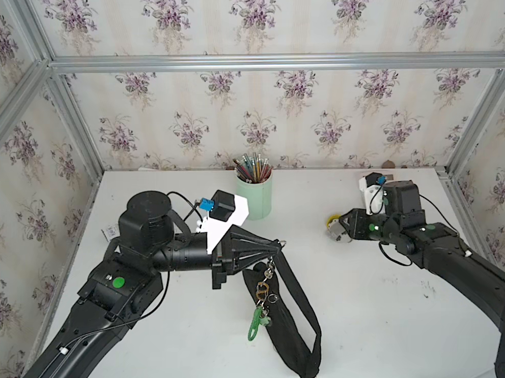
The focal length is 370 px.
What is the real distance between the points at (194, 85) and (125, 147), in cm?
33.2
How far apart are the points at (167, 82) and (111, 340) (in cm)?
77.9
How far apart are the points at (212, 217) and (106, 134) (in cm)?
83.7
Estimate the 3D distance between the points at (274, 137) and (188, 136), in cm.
27.2
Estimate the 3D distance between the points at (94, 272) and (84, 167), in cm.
82.6
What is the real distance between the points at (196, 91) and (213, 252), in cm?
68.2
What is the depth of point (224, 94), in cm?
107.6
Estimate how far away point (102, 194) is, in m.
1.17
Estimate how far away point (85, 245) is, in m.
1.06
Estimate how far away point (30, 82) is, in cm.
87.3
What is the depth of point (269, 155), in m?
1.24
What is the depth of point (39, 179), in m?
0.96
